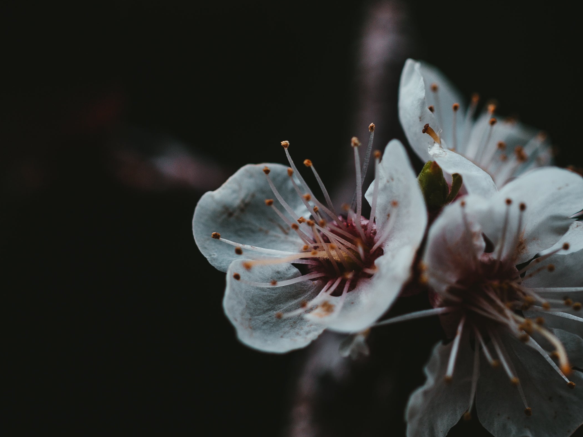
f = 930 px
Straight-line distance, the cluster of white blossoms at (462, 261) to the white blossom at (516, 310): 0.7cm.
